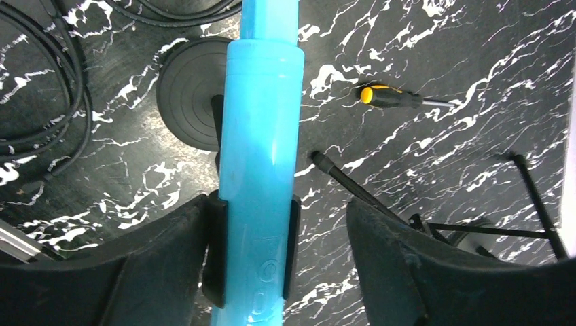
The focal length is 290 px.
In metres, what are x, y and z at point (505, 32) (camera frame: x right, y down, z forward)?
(0.280, -0.167, 0.364)

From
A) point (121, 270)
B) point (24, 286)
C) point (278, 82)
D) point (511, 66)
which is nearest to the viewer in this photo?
point (24, 286)

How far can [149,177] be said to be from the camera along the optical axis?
315 millimetres

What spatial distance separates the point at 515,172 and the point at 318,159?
39.7cm

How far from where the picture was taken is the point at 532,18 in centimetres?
36.6

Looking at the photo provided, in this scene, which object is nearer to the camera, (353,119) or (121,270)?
(121,270)

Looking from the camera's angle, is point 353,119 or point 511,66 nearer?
point 353,119

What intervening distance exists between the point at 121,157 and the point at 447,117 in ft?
1.334

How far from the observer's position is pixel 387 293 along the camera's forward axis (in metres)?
0.087

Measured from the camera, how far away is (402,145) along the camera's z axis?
0.400 meters

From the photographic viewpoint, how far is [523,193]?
21.53 inches

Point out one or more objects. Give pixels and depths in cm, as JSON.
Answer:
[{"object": "round-based mic holder", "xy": [187, 102], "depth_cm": 28.8}, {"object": "yellow-handled screwdriver", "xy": [390, 97], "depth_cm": 33.0}, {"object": "blue microphone", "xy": [261, 136], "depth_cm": 11.1}]

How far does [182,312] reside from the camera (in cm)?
10.1

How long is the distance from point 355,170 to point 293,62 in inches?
11.90

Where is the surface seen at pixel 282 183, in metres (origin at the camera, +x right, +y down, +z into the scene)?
(0.000, 0.007, 0.118)

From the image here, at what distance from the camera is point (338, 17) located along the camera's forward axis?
0.967 ft

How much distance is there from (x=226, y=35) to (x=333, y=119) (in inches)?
5.95

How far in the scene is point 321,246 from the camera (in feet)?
1.460
